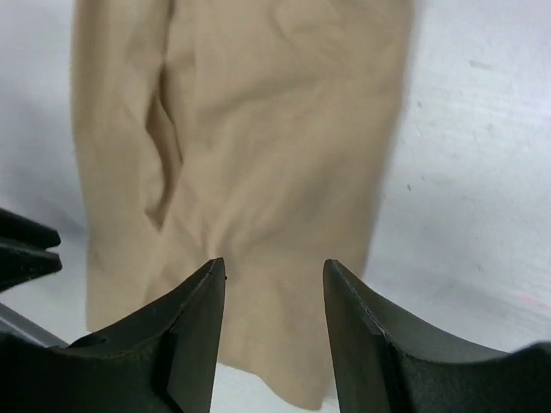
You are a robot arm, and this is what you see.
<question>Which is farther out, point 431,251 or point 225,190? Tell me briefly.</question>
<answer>Point 225,190, by depth.</answer>
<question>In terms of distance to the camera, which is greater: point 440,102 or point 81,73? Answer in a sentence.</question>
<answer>It would be point 81,73.</answer>
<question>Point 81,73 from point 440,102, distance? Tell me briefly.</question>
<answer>Looks like 24.1 centimeters.</answer>
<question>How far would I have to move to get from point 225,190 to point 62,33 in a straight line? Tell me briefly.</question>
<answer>Close to 18.0 centimeters.</answer>
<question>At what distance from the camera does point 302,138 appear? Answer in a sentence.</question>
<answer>Point 302,138 sits about 22.5 centimeters away.</answer>
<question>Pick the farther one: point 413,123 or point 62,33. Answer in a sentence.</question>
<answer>Point 62,33 is further.</answer>
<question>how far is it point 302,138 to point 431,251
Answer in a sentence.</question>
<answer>The distance is about 9.3 centimeters.</answer>
